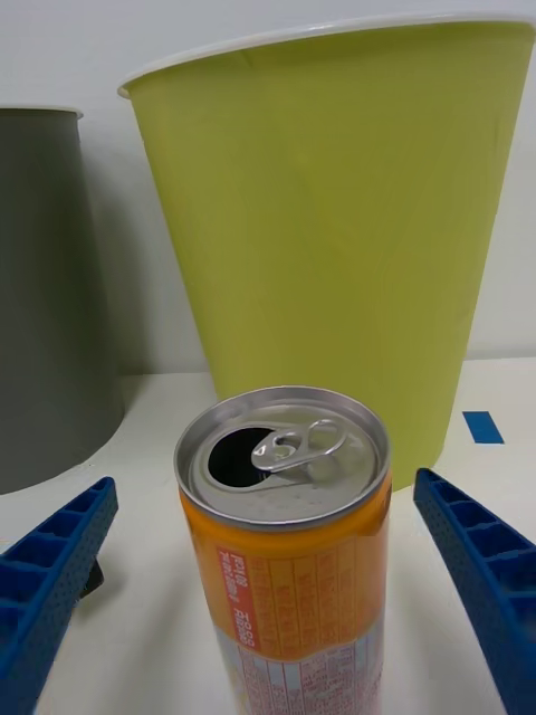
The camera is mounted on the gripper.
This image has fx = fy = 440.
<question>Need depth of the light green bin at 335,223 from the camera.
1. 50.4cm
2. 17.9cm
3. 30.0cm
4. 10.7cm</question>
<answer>2. 17.9cm</answer>
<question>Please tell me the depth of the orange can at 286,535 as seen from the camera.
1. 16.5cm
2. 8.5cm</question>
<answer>2. 8.5cm</answer>
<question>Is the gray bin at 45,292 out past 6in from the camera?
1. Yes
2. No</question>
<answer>1. Yes</answer>
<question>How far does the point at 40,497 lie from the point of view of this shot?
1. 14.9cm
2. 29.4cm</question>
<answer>2. 29.4cm</answer>
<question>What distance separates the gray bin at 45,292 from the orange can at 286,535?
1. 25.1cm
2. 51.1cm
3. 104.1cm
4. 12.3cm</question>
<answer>1. 25.1cm</answer>
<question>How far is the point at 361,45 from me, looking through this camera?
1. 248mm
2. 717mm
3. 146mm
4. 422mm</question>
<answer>3. 146mm</answer>
